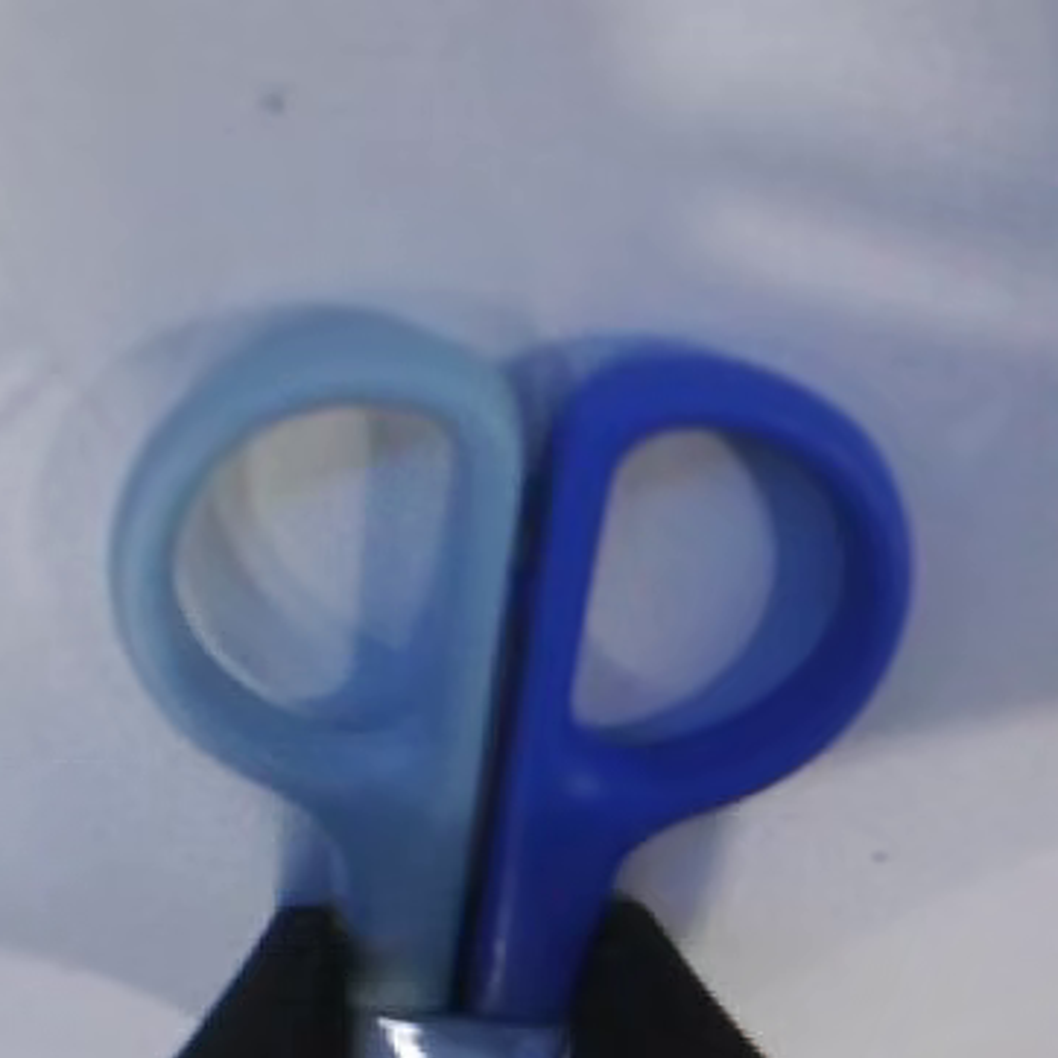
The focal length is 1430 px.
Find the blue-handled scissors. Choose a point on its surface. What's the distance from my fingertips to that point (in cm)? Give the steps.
Where the fingertips would meet: pixel (449, 948), depth ≈ 12.1 cm
Blue-handled scissors: pixel (469, 913), depth ≈ 11.0 cm
Ahead = object depth - fingertip depth = 11.0 - 12.1 = -1.1 cm
Right of the fingertips ≈ 0.2 cm
Down from the fingertips ≈ -0.5 cm
Distance = sqrt(ahead^2 + right^2 + down^2) = sqrt((-1.1)^2 + 0.2^2 + (-0.5)^2) = 1.2 cm
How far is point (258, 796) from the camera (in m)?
0.110
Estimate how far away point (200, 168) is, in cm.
8.5
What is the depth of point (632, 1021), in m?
0.096
